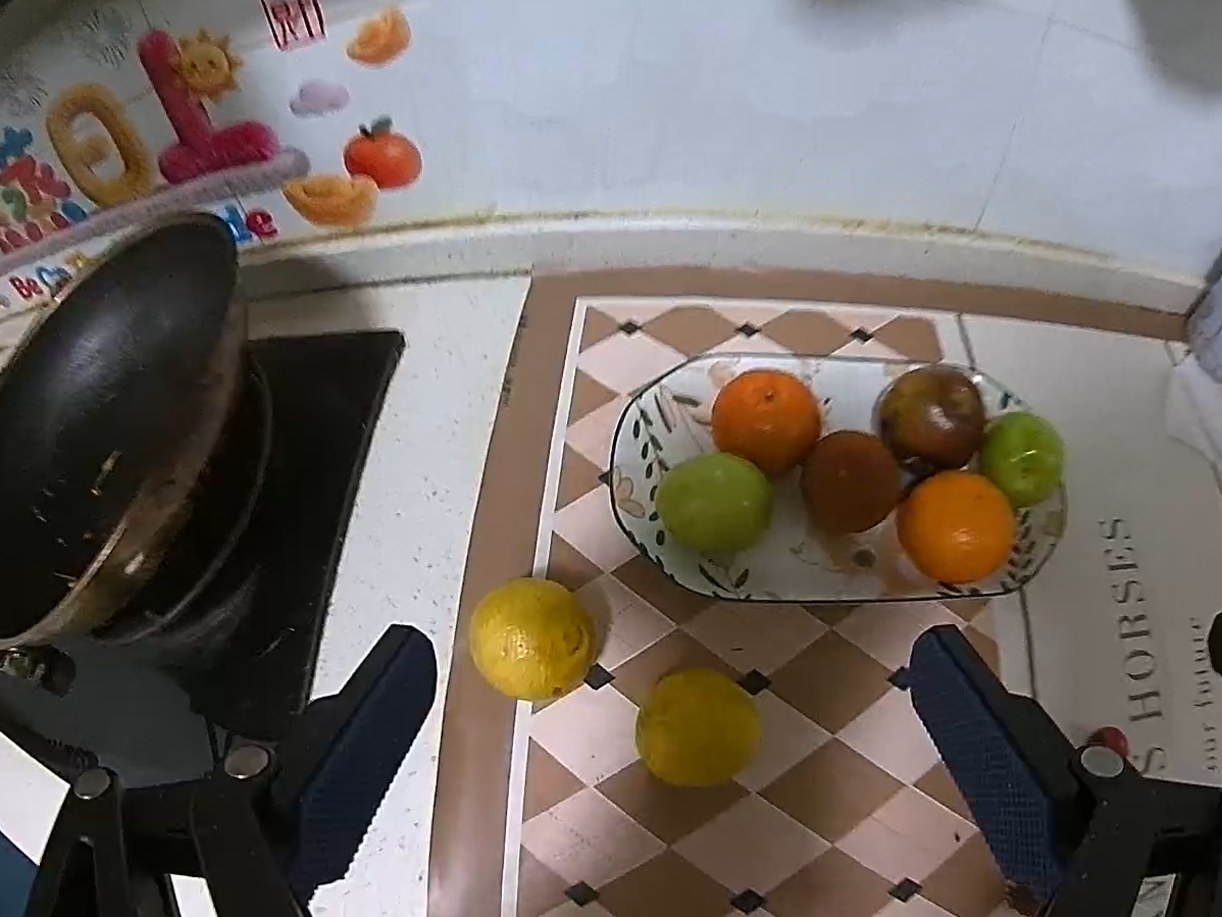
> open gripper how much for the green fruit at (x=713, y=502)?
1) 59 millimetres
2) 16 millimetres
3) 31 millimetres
1) 59 millimetres
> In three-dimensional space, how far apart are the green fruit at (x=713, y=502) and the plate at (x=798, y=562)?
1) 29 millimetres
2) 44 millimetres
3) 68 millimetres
3) 68 millimetres
